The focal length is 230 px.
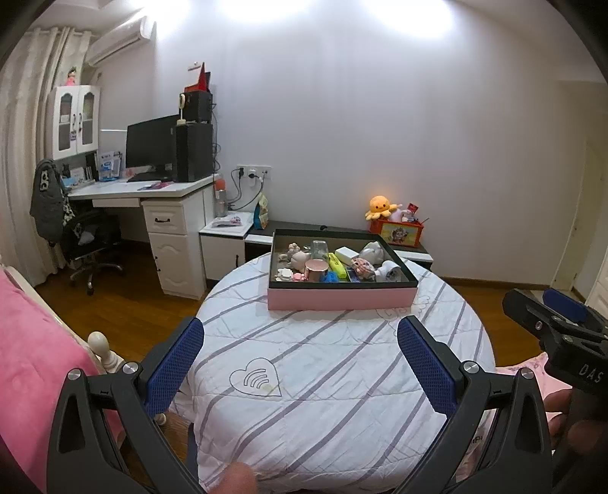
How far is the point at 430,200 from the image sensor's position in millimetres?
1502

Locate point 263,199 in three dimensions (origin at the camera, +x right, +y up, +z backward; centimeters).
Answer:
(-23.2, 33.0, -150.2)

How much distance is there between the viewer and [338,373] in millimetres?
284

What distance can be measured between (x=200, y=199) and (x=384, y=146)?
124.0 centimetres

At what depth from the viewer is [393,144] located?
1.377 meters

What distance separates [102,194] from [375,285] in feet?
5.520

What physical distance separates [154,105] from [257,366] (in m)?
2.034

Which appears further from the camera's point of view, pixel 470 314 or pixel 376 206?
pixel 376 206

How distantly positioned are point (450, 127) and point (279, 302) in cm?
171.3

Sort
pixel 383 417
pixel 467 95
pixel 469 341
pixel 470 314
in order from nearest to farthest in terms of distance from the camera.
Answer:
pixel 383 417, pixel 469 341, pixel 470 314, pixel 467 95

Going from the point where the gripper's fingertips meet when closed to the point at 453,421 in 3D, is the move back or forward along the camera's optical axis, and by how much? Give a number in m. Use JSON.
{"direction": "back", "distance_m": 0.089}

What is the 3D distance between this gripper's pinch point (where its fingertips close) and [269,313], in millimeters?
273

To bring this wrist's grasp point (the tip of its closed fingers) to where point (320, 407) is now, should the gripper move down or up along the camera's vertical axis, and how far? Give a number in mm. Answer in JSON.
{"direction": "down", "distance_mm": 155}

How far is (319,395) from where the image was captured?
0.830 ft

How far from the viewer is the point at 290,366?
0.955 ft

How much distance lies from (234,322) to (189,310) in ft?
3.830

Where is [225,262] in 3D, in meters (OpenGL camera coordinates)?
(-0.463, -0.079, -1.443)

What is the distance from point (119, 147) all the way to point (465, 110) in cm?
290.6

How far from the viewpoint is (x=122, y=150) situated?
1545 millimetres

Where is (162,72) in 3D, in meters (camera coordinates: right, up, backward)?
(-1.097, 1.424, -1.229)

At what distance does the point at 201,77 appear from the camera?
1.064 meters

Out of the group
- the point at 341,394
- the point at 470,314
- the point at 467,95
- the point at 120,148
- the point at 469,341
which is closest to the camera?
the point at 341,394

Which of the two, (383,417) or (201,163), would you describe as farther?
(201,163)

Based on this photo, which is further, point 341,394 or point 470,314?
point 470,314

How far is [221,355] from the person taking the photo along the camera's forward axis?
295mm

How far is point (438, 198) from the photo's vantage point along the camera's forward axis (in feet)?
4.881

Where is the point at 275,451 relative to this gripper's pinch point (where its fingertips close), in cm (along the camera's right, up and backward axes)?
(-2.5, -18.1, -5.1)
